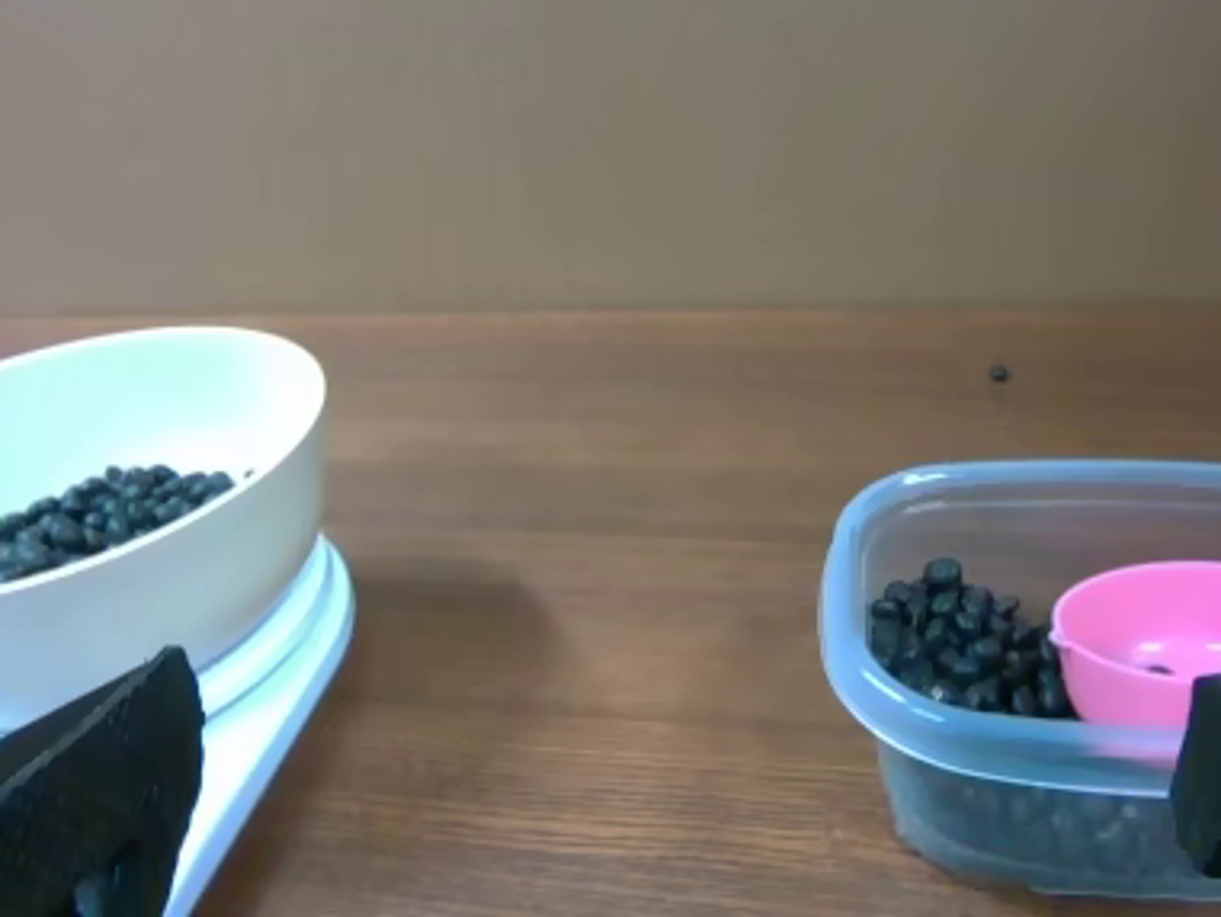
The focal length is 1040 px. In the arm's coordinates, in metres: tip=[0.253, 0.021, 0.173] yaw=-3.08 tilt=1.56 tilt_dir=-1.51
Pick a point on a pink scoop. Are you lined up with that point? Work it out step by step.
Pink scoop: pixel (1171, 623)
Where the gripper would land if it went straight down: below the image
Offset right in the image ≈ 0.124 m
Offset up in the image ≈ 0.166 m
Image right, in the arm's axes = (cos(yaw), sin(yaw)) = (cos(-3.08), sin(-3.08)) = (-0.998, -0.062)
Image up, in the arm's axes = (-sin(yaw), cos(yaw)) = (0.062, -0.998)
Move = offset right × image right + offset up × image up = 0.124 × (-0.998, -0.062) + 0.166 × (0.062, -0.998) = (-0.113, -0.173) m
Goal = tip + move = (0.253, 0.021) + (-0.113, -0.173) = (0.140, -0.152) m
Distance to move = √((-0.113)² + (-0.173)²) = 0.207 m
Lined up (within 0.02 m)? 0.207 ≥ 0.02, so no
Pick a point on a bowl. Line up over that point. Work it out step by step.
Bowl: pixel (187, 399)
Where the gripper would land if it went straight down: below the image
Offset right in the image ≈ -0.212 m
Offset up in the image ≈ 0.281 m
Image right, in the arm's axes = (cos(yaw), sin(yaw)) = (cos(-3.08), sin(-3.08)) = (-0.998, -0.062)
Image up, in the arm's axes = (-sin(yaw), cos(yaw)) = (0.062, -0.998)
Move = offset right × image right + offset up × image up = -0.212 × (-0.998, -0.062) + 0.281 × (0.062, -0.998) = (0.229, -0.267) m
Goal = tip + move = (0.253, 0.021) + (0.229, -0.267) = (0.482, -0.246) m
Distance to move = √(0.229² + (-0.267)²) = 0.352 m
Lined up before moving (within 0.02 m)? 0.352 ≥ 0.02, so no
